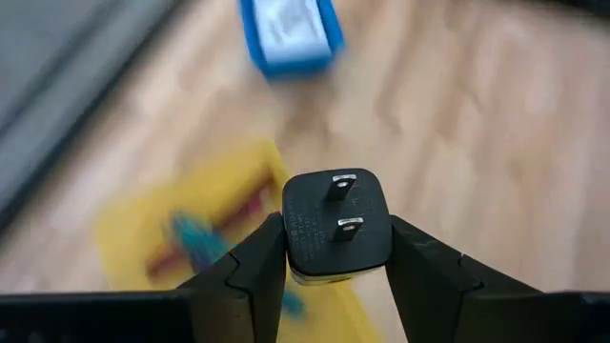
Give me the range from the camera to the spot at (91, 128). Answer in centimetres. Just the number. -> 38.5
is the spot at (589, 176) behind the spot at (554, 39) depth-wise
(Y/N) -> N
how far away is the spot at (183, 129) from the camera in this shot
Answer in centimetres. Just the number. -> 39.2
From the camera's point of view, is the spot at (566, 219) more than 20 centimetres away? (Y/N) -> Y
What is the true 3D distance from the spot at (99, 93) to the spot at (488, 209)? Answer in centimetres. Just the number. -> 50.1
